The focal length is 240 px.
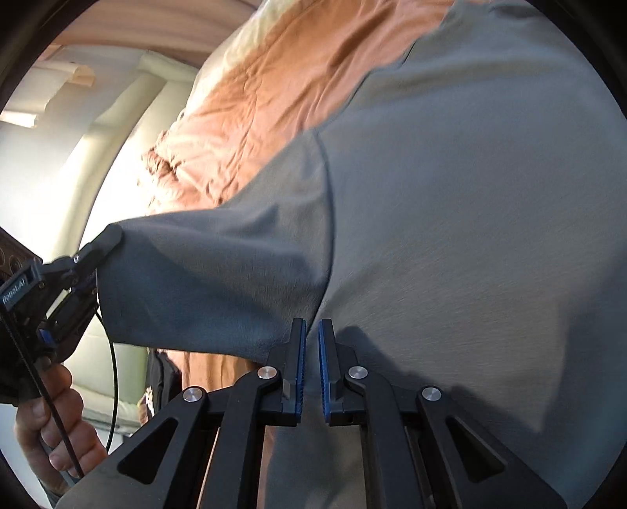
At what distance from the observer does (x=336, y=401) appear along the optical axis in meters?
0.071

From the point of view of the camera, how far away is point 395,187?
0.421 feet

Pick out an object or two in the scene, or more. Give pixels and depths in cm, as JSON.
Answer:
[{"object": "sleeve", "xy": [211, 274], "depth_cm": 13.7}]

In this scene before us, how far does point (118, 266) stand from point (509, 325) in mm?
186

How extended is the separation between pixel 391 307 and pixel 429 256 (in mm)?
30

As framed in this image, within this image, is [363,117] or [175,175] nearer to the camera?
[363,117]

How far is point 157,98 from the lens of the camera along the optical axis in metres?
0.883

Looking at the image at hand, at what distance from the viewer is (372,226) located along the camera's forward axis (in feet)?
0.440

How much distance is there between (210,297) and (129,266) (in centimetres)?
5.3

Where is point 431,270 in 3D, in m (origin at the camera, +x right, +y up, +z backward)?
(0.053, -0.002, -0.102)

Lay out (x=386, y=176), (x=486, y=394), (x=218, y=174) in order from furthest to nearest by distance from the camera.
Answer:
(x=218, y=174)
(x=386, y=176)
(x=486, y=394)

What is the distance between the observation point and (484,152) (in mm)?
87

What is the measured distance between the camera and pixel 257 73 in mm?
404

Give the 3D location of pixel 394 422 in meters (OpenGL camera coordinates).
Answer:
(0.023, -0.044, -0.056)

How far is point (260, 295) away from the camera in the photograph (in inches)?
5.83

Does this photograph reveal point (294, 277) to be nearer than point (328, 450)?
No

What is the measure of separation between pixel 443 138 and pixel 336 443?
17.5 centimetres

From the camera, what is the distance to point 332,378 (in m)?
0.078
